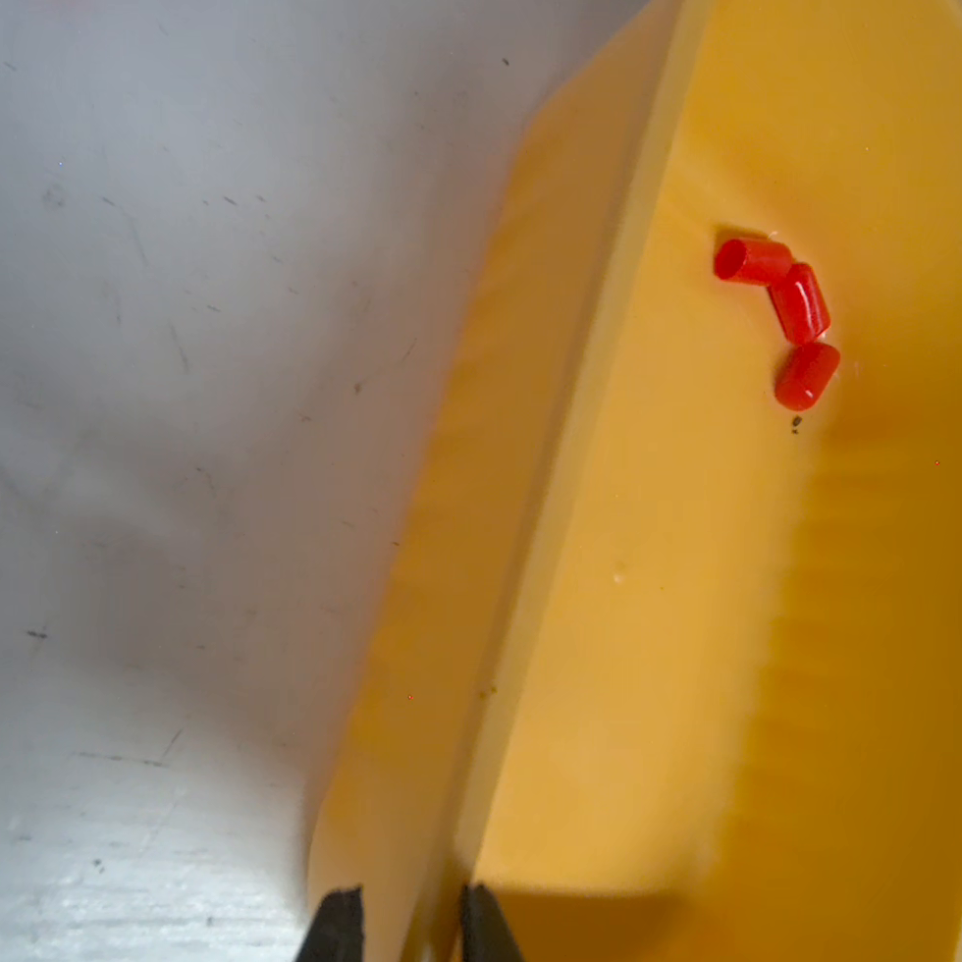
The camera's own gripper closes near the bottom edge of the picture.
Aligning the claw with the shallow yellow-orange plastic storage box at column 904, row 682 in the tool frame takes 135 millimetres right and 25 millimetres down.
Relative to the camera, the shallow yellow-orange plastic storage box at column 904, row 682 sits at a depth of 181 millimetres.
